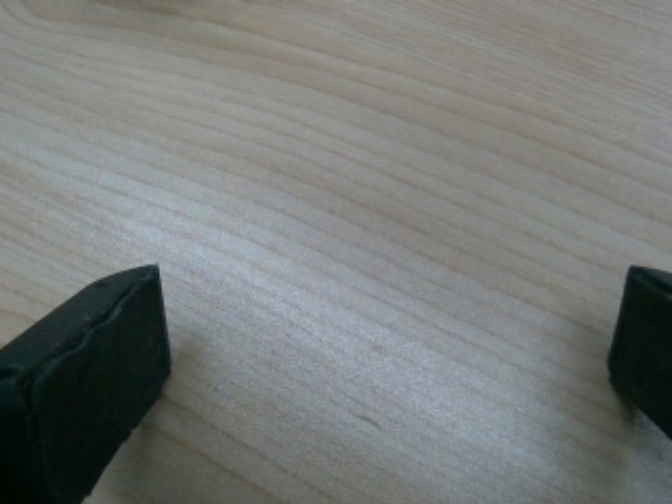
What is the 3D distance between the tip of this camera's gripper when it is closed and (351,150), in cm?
3.6

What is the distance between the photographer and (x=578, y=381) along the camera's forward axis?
89 mm

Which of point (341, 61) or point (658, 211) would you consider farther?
point (341, 61)

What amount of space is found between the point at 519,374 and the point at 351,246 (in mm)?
44

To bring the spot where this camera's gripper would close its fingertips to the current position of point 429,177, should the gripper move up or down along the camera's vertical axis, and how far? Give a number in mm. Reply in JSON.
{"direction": "up", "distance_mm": 27}

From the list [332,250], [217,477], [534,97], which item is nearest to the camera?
[217,477]

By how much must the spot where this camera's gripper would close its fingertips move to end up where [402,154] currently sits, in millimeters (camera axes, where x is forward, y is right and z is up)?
(4, 5, 34)

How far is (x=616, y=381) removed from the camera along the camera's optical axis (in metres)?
0.09

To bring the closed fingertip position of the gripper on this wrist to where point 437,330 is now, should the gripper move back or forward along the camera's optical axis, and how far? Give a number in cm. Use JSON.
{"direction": "back", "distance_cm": 1.7}

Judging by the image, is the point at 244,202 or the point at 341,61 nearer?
the point at 244,202

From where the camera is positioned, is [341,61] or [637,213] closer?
[637,213]

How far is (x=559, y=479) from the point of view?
81mm

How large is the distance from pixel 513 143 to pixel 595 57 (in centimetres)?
4.5

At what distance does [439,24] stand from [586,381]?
110mm

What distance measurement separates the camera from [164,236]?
0.11 m

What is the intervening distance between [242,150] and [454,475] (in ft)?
0.29

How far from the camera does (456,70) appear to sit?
130mm

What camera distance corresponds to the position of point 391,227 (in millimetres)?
106

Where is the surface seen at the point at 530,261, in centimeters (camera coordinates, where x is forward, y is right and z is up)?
(10.2, 4.4, -0.2)

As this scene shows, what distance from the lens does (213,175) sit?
0.12 m

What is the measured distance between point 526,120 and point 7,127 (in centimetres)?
14.0

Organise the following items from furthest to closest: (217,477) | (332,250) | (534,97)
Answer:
1. (534,97)
2. (332,250)
3. (217,477)

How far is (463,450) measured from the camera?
8.4 cm

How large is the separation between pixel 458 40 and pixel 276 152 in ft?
0.22

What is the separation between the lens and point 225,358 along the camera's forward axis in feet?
0.31

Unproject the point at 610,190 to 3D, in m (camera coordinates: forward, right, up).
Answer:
(0.110, 0.068, 0.015)

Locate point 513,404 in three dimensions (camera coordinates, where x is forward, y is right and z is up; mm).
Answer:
(88, 35, -30)
